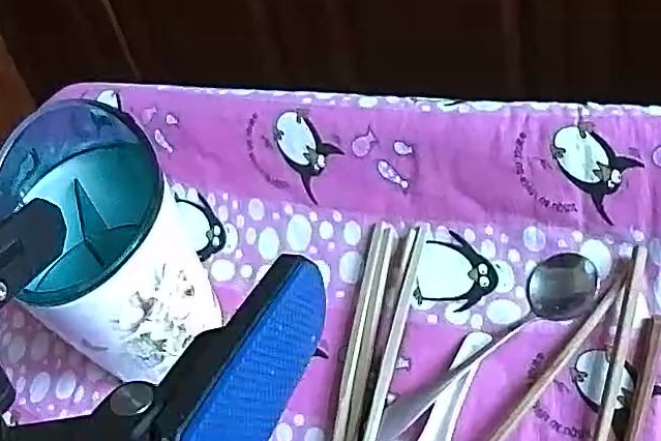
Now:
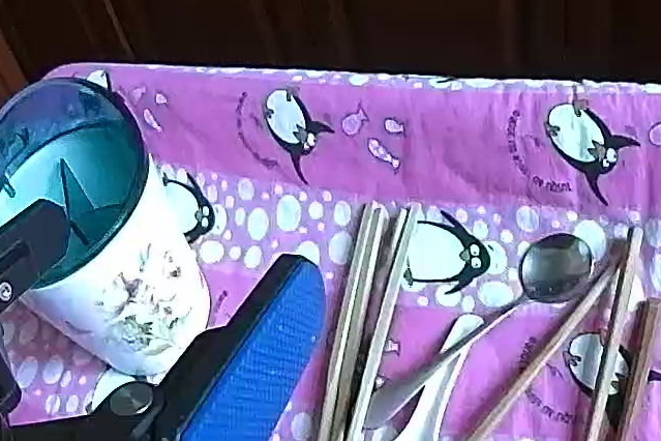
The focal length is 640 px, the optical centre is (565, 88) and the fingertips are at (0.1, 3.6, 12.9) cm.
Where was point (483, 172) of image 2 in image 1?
[491, 193]
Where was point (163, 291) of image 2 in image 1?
[178, 309]
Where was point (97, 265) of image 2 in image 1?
[113, 284]
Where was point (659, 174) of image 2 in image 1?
out of view
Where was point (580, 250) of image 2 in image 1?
[586, 268]
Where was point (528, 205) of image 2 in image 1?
[534, 225]
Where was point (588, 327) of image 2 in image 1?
[594, 343]
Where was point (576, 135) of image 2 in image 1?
[581, 156]
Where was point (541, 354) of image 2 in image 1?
[548, 370]
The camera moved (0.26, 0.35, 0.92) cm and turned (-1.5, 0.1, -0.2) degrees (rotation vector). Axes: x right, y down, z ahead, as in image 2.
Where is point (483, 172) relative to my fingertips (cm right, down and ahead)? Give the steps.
Match in image 1: (491, 193)
Lens distortion: small
Without the rotation = (491, 193) rotated by (1.5, -0.1, 0.2) degrees = (490, 176)
Parallax in x = 490 - 483 = 7 px, too small to triangulate
Depth by eye ≈ 37.8 cm
Right of the camera = (x - centre x) · depth / focal length = (483 - 565) · 37.8 / 640 = -4.8 cm
Down from the camera = (y - centre y) · depth / focal length = (172 - 88) · 37.8 / 640 = 5.0 cm
From the fingertips = (right, down, depth) - fingertips = (-4.8, 5.0, 37.8) - (0.1, 3.6, 12.9) = (-4.9, 1.4, 24.9) cm
Between the fingers? no
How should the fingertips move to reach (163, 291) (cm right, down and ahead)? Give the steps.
Match in image 1: (178, 309)
Lens distortion: too large to triangulate
Depth by eye ≈ 27.6 cm
Right of the camera ≈ -21.1 cm
Down from the camera ≈ 10.6 cm
From the fingertips = (right, down, depth) - fingertips = (-21.1, 10.6, 27.6) - (0.1, 3.6, 12.9) = (-21.2, 7.0, 14.7) cm
Between the fingers? no
